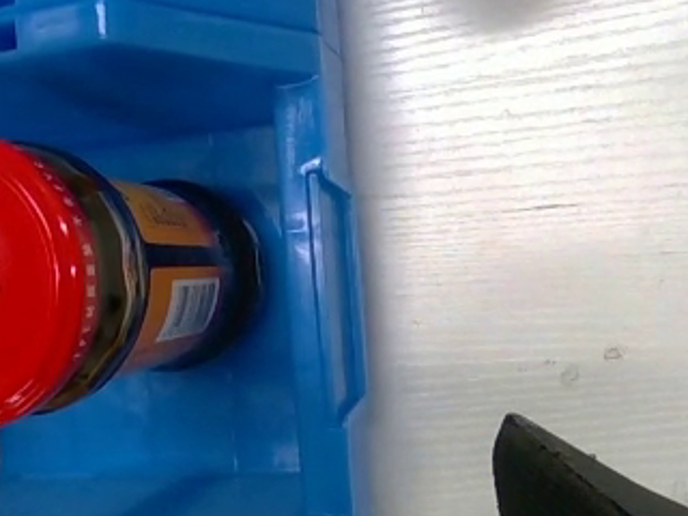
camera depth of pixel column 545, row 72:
0.283m
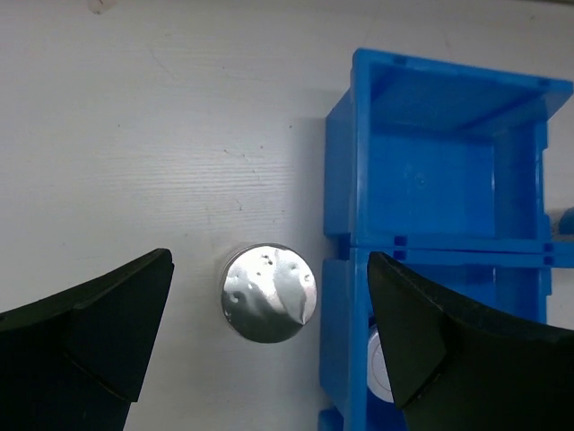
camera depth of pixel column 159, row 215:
0.337m
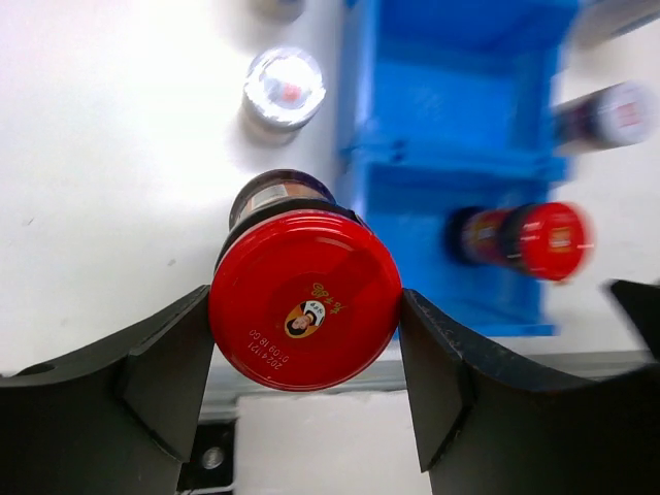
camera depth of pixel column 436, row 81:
0.441m
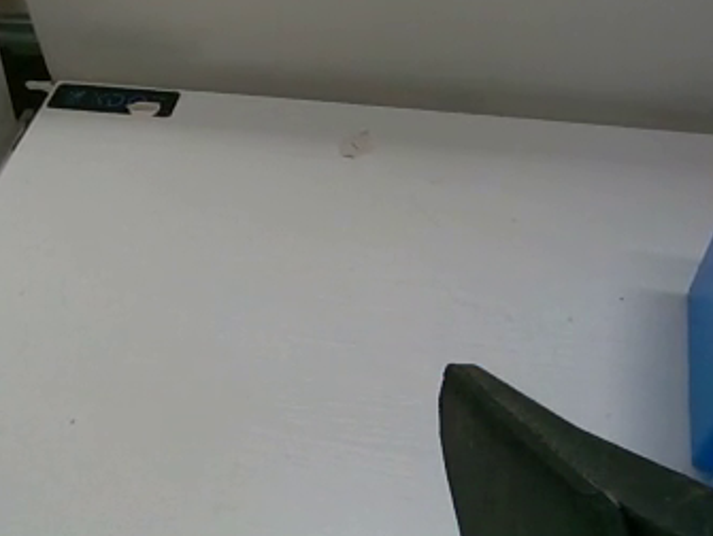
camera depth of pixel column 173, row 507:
0.440m
